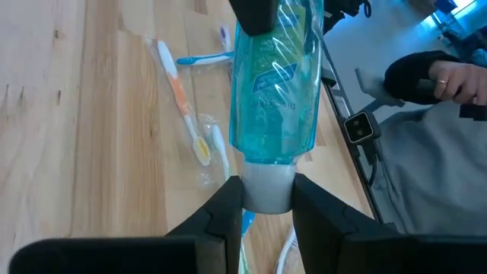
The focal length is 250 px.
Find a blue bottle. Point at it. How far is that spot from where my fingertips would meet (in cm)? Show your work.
Where the fingertips would meet: pixel (267, 182), depth ~ 11.0 cm
Blue bottle: pixel (278, 56), depth ~ 9.3 cm
Forward = object depth - fingertip depth = 9.3 - 11.0 = -1.7 cm
Right of the fingertips ~ 0.2 cm
Down from the fingertips ~ -5.0 cm
Distance = sqrt(forward**2 + right**2 + down**2) = sqrt((-1.7)**2 + 0.2**2 + (-5.0)**2) = 5.3 cm
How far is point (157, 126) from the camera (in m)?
0.271
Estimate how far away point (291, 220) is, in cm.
30.6
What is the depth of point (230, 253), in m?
0.067
